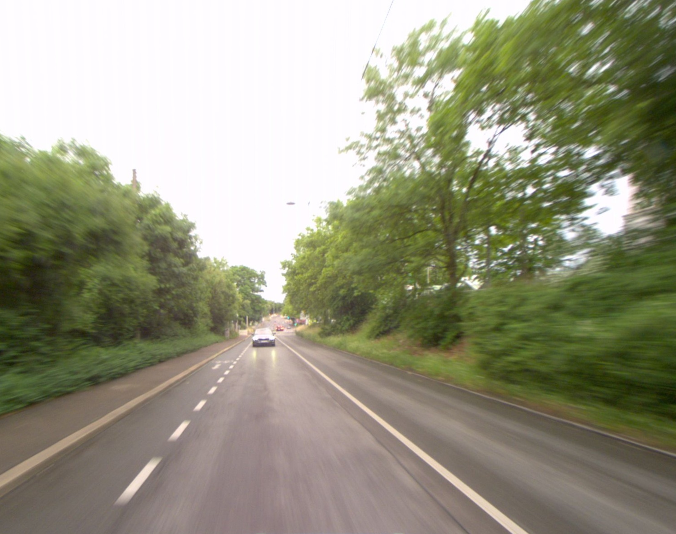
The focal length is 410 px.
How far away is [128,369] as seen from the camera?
1059 centimetres

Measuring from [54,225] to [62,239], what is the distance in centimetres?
31

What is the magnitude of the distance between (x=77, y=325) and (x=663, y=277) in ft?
38.4

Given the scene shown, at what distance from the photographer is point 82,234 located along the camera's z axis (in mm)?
7368

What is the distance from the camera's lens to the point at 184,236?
19301 mm

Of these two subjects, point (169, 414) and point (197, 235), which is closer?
point (169, 414)

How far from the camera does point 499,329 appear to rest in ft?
36.1

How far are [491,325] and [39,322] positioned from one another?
1107 cm

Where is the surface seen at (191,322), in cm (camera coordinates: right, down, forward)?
(-1082, 393, 2833)

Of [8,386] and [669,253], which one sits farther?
[669,253]

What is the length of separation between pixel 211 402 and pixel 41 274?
14.9 ft

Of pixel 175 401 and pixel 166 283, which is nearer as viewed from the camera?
pixel 175 401

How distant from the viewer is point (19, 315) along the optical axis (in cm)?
752

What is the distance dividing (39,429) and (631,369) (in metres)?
8.89

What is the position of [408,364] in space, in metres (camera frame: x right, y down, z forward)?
(2.46, 3.64, 15.63)

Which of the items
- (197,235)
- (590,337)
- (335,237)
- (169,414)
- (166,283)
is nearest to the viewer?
(169,414)

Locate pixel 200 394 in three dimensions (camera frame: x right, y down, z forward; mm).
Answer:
(-3482, 3157, 9558)

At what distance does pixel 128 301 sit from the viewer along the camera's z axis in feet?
40.8

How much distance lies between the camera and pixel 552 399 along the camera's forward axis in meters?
8.49

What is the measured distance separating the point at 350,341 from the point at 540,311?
72.3ft

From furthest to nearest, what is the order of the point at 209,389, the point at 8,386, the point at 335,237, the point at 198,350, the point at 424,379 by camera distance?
the point at 335,237 → the point at 198,350 → the point at 424,379 → the point at 209,389 → the point at 8,386

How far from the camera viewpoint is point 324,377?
12.5m

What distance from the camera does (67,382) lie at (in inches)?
294
